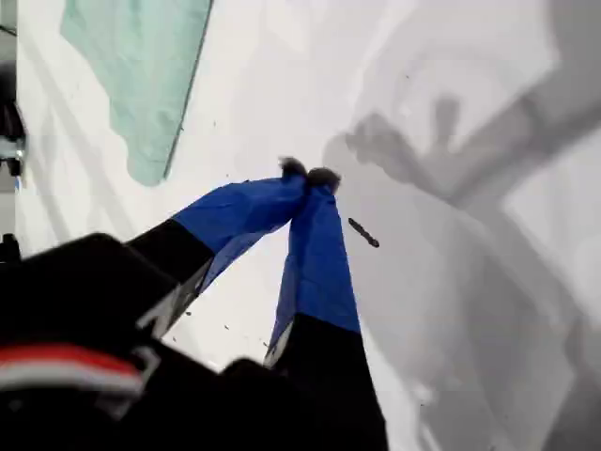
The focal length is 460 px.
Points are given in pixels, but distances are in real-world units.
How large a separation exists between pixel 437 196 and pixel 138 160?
23.1cm

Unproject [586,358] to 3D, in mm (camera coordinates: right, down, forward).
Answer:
(79, 37, 128)

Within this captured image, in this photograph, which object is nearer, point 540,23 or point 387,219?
point 540,23

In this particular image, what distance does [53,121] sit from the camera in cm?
48.6

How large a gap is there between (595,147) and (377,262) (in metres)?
0.082

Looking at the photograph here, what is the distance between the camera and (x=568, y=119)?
4.66 inches

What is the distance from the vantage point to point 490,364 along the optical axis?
0.492 ft

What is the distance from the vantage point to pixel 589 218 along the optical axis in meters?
0.120

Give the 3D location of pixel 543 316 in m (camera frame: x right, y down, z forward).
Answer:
(0.071, 0.026, 0.134)

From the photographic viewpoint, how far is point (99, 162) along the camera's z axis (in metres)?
0.399

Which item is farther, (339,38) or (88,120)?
(88,120)

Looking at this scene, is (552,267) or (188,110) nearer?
(552,267)

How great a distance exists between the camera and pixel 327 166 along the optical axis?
18.5 cm

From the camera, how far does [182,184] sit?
11.12 inches

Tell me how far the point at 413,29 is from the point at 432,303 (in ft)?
0.298

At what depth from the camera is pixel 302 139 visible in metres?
0.193

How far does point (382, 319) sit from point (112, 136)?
0.276 m

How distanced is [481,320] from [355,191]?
64 mm

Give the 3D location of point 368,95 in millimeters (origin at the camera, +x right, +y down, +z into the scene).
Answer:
(25, -46, 163)

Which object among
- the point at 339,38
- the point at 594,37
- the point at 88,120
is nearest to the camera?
the point at 594,37

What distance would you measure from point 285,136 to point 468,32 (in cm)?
8.8

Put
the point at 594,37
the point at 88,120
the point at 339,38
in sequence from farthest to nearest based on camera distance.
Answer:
the point at 88,120 → the point at 339,38 → the point at 594,37

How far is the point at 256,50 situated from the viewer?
0.204 metres
